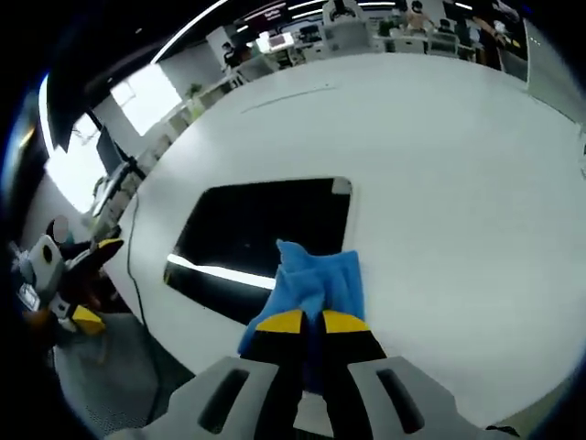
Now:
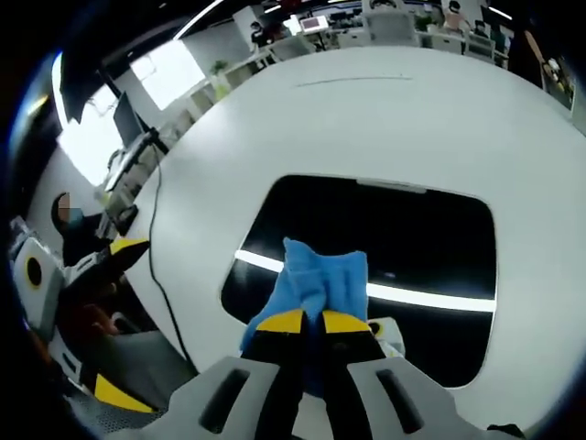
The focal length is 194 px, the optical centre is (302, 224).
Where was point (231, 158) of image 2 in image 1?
[184, 180]
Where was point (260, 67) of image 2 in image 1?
[233, 87]
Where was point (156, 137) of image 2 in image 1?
[134, 165]
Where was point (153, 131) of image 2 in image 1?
[132, 160]
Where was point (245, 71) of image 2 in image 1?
[218, 93]
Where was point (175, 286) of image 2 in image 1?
[143, 276]
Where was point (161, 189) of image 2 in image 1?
[138, 210]
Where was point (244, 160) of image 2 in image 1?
[191, 182]
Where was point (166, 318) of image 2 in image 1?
[137, 301]
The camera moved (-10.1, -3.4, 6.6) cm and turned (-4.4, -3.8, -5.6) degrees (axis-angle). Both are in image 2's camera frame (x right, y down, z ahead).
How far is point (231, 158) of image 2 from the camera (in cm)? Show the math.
In image 1: (184, 180)
Lens distortion: too large to triangulate
Depth by eye ≈ 30.0 cm
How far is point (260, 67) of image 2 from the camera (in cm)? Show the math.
In image 1: (233, 87)
Lens distortion: too large to triangulate
Depth by eye ≈ 307.9 cm
